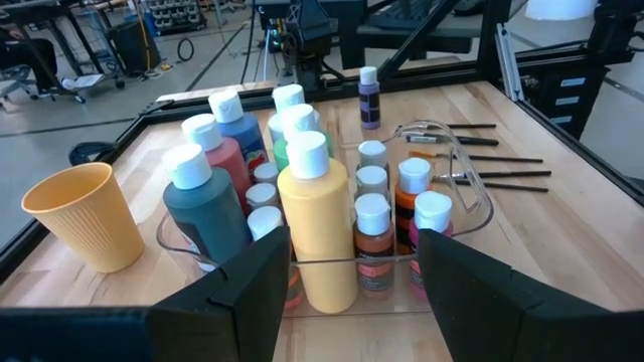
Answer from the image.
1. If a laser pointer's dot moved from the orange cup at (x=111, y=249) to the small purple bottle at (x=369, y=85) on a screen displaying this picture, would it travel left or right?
right
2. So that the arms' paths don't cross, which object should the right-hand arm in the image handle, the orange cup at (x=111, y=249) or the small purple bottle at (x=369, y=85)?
the small purple bottle
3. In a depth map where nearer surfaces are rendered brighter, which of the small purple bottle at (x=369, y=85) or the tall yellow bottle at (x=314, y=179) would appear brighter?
the tall yellow bottle
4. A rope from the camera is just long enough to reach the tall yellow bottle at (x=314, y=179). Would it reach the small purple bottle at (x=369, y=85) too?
no
